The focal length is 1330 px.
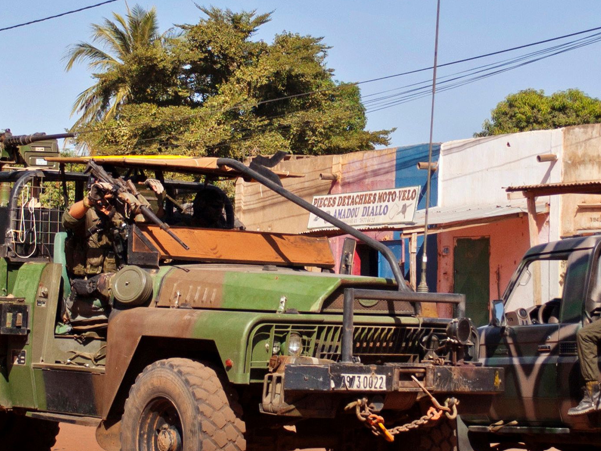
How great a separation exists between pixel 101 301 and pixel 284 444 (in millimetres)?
1698

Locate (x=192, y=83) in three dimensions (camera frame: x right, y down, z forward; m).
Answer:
(-2.79, -3.66, 34.21)

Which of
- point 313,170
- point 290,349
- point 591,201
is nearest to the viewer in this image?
point 290,349

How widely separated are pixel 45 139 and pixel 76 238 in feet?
3.44

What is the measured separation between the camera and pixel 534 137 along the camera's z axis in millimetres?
23307

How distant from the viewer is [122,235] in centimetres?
965

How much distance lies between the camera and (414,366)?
28.0 feet

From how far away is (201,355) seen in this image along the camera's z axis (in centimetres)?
864

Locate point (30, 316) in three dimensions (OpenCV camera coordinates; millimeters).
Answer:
(-1902, 635, 9477)

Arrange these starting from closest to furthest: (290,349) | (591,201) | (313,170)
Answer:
(290,349) → (591,201) → (313,170)

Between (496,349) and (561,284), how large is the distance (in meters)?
0.82

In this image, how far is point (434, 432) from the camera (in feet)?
29.9

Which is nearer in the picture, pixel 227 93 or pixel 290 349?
pixel 290 349

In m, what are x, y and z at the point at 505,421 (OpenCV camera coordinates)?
(1.74, 1.66, 11.40)

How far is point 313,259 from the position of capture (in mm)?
9710

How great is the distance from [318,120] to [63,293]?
25.4 meters

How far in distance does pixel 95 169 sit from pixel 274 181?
128cm

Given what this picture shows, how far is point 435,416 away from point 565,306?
2984mm

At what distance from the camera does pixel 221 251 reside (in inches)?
368

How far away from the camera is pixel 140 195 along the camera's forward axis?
9696 mm

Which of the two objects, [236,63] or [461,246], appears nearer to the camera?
[461,246]

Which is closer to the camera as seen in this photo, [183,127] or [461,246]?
[461,246]

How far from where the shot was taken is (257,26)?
3530 centimetres
